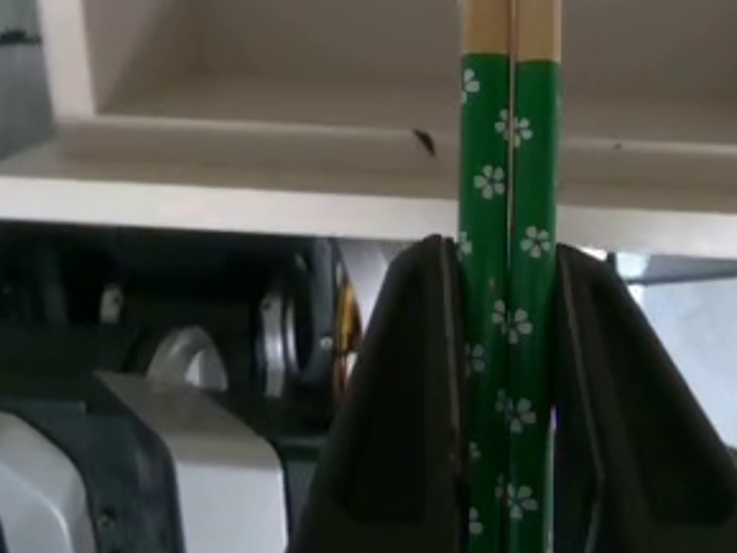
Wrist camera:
What's the z-distance of the spot at pixel (98, 31) from the camera in inches?
approx. 14.4 inches
I want to know how far the spot at pixel (386, 141) is from the camera. Use inches.
approx. 13.3 inches
Guess how far the spot at pixel (659, 108) is from the lens. Use inches.
approx. 15.7 inches
farther from camera: the spot at pixel (75, 210) than the spot at pixel (246, 47)?
no
